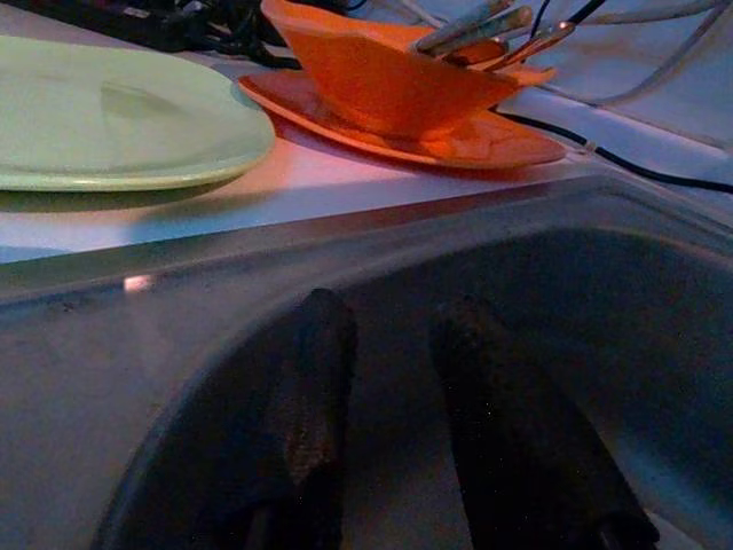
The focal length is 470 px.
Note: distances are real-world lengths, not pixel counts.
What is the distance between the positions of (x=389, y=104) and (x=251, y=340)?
0.632 feet

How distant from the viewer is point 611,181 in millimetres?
337

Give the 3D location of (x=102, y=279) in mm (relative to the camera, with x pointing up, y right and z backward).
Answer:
(-2, -77, -134)

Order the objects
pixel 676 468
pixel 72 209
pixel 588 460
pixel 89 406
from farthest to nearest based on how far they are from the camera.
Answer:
pixel 676 468
pixel 72 209
pixel 89 406
pixel 588 460

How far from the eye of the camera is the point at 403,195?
0.247 m

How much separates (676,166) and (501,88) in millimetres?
205

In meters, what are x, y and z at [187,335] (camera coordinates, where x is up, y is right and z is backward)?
(-0.017, -0.048, -0.125)

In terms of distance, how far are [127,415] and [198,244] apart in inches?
2.90

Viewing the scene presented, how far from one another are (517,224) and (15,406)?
224 millimetres

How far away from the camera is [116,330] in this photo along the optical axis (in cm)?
11.9

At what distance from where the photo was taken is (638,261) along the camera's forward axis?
28.3cm

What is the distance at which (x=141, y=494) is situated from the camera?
0.298ft

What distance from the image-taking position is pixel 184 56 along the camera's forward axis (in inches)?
16.91

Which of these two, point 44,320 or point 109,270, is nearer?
point 44,320

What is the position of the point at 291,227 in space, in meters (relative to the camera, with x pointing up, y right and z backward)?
(0.018, -0.030, -0.187)

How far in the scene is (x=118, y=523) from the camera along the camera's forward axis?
8.6 centimetres

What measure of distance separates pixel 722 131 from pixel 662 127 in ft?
0.137

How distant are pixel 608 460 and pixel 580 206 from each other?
259mm

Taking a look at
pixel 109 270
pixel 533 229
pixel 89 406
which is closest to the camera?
pixel 89 406

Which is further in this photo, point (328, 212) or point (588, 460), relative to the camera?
point (328, 212)

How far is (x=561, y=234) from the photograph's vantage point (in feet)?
0.869

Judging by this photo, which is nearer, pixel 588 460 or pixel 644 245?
pixel 588 460

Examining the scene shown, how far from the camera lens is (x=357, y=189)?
0.786 feet
